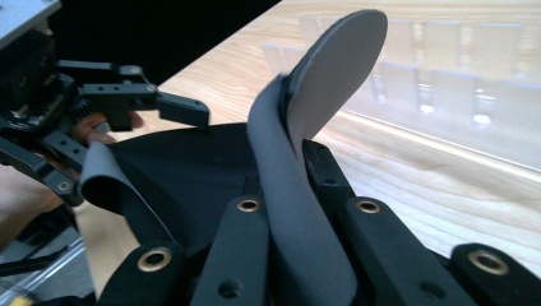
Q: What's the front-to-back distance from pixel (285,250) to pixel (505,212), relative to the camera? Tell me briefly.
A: 11.2cm behind.
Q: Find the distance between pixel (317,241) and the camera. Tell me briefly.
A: 6.6cm from the camera.
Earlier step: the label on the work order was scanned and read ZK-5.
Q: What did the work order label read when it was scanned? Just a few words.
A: It read ZK-5
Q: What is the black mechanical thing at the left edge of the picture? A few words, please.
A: Another robotic gripper
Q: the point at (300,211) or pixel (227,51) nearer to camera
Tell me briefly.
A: Should be the point at (300,211).
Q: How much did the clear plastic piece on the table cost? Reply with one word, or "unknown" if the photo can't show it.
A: Unknown
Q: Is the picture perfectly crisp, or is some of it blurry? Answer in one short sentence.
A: Some of it is blurry, and the image looks soft overall.
